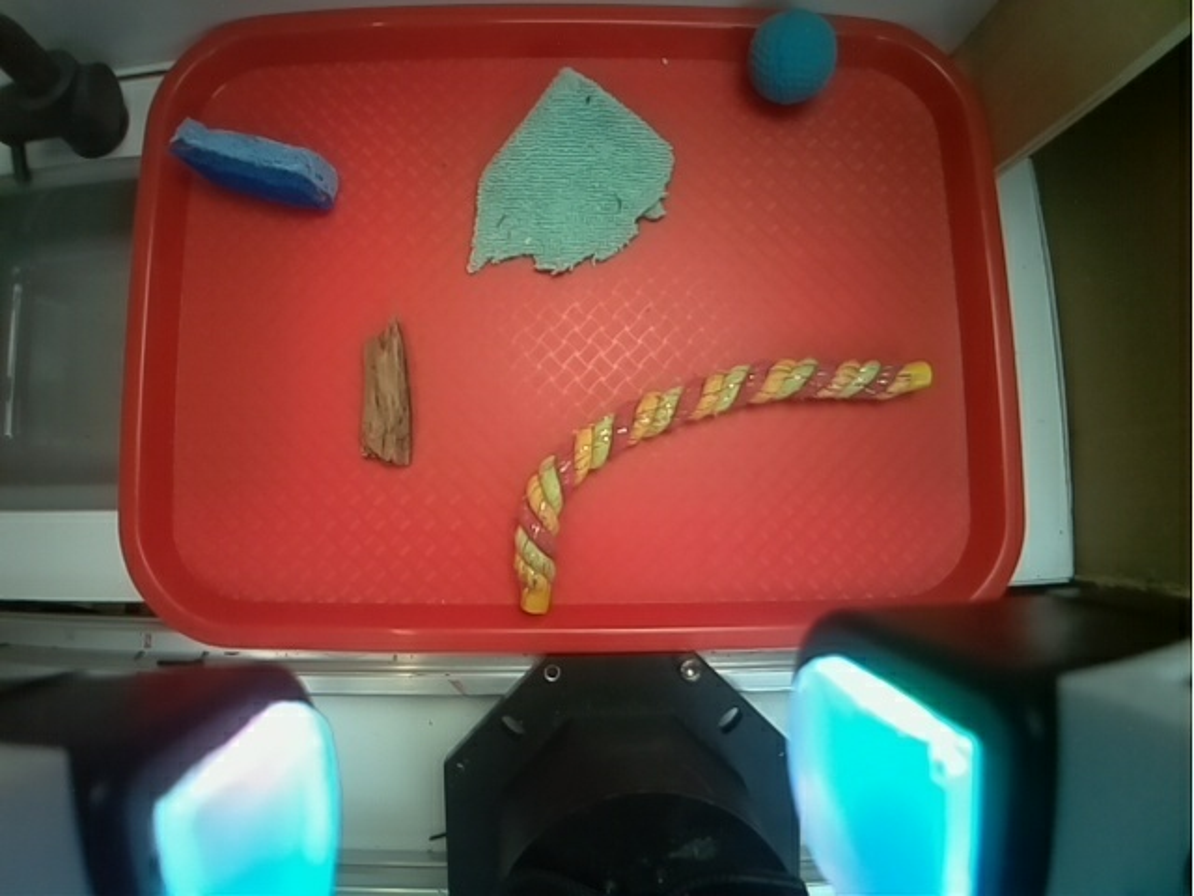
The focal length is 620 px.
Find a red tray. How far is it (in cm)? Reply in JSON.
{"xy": [558, 618], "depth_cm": 27.0}
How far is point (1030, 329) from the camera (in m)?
0.313
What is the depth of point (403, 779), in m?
0.271
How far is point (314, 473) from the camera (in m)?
0.281
